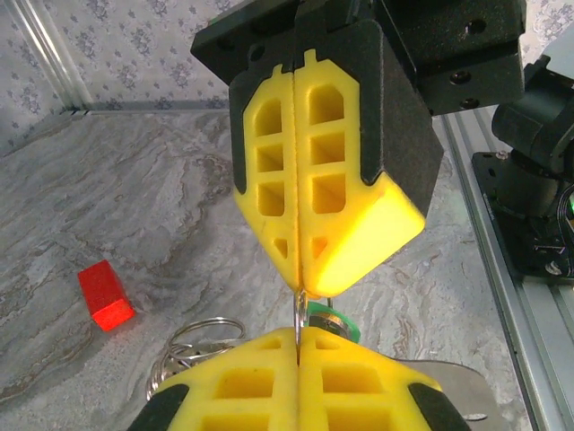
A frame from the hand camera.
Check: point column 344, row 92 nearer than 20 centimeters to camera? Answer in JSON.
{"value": true}
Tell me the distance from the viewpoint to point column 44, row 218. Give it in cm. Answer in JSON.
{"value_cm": 45.2}
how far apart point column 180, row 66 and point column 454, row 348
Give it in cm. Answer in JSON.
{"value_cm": 65.4}
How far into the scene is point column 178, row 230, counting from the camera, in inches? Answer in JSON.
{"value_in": 16.3}
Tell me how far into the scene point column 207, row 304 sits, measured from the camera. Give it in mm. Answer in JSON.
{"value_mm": 337}
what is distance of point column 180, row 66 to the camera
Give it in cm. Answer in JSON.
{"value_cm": 67.5}
